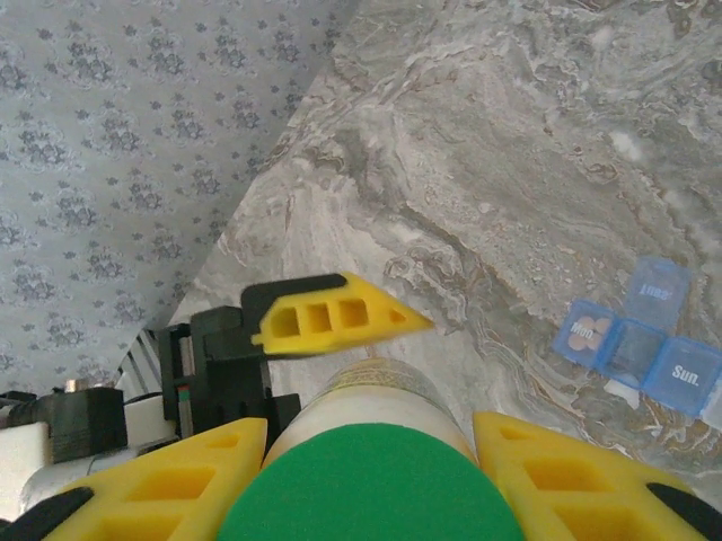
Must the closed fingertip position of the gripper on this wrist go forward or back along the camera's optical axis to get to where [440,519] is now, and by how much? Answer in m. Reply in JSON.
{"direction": "back", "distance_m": 0.035}

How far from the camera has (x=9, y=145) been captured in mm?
502

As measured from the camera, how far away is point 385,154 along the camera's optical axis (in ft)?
1.588

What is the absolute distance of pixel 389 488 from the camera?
6.2 centimetres

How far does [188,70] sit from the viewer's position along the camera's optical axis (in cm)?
58.2

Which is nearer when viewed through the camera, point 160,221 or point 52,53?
point 52,53

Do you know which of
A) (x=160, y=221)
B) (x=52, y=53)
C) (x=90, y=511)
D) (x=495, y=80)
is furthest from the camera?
(x=160, y=221)

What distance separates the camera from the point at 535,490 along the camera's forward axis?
0.062 m

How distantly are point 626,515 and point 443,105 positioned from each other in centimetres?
44.9

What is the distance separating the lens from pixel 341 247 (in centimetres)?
48.0

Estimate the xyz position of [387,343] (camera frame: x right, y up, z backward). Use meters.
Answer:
(0.023, -0.066, -0.402)

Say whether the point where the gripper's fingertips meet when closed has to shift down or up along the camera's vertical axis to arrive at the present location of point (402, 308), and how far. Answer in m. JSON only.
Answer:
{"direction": "up", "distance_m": 0.022}

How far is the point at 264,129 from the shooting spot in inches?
26.76

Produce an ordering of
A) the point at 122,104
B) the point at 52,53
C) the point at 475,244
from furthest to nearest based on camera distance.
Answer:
the point at 122,104, the point at 52,53, the point at 475,244

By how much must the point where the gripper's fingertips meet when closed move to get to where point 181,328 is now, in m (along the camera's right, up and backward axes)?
(-0.071, 0.013, -0.075)

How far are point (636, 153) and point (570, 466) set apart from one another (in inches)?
12.77

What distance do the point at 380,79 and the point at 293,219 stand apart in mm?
200

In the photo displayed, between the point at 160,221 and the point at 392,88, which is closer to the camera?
the point at 392,88

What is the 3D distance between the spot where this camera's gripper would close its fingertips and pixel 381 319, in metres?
0.069

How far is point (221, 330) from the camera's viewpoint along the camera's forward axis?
0.519 ft

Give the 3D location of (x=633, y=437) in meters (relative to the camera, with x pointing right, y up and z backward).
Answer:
(0.167, -0.103, -0.269)

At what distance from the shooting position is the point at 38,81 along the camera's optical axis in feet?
1.618

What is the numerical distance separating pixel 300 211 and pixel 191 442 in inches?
18.84

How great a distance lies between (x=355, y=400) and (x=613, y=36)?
0.410 meters

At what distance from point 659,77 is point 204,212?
0.588 metres

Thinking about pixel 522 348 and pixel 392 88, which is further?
pixel 392 88

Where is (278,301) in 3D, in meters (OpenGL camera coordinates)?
(-0.030, -0.011, -0.159)
